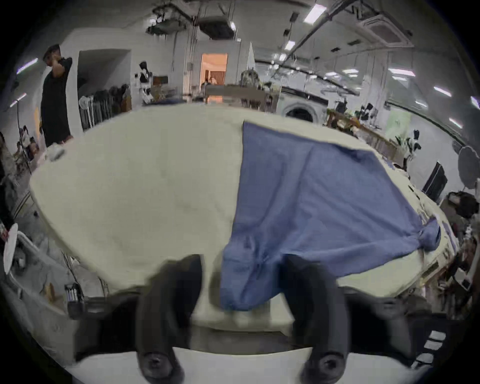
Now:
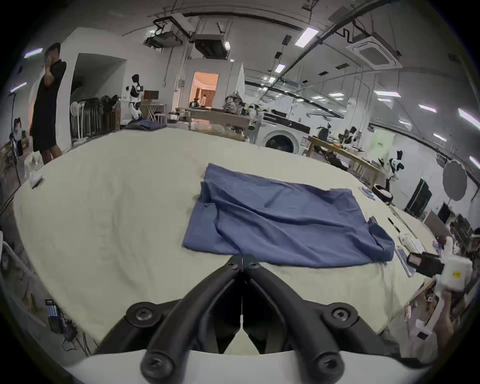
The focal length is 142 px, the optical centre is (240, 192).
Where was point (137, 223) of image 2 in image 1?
[187, 163]
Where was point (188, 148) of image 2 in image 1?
[217, 114]
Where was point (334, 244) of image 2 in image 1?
[369, 191]
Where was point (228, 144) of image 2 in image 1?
[253, 113]
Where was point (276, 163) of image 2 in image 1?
[302, 128]
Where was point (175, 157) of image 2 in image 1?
[208, 120]
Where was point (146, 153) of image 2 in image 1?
[177, 118]
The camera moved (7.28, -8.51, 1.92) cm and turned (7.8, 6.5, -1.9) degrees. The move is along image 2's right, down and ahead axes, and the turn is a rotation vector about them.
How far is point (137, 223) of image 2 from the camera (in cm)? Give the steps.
Match in image 1: (187, 163)
Lens distortion: too large to triangulate
Depth ≈ 22.7 cm
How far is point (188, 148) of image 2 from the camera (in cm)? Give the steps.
Match in image 1: (217, 114)
Lens distortion: too large to triangulate
Depth ≈ 62.2 cm
